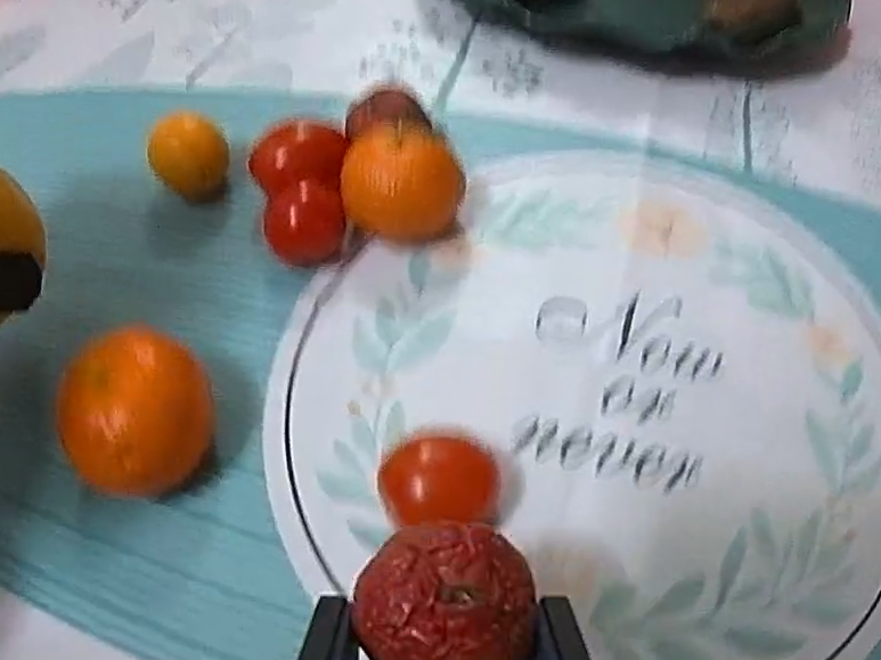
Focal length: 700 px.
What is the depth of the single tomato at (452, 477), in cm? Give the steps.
True span ≈ 2.9 cm
Edge pixels: (376, 482), (500, 474)
Apparent span = √((500 - 376)² + (482 - 474)²) = 124 px
Distance from the camera = focal length · true span / apparent span = 700 · 2.9 / 124 = 16.4 cm
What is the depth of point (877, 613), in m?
0.16
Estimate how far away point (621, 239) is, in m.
0.22
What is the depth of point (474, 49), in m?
0.28
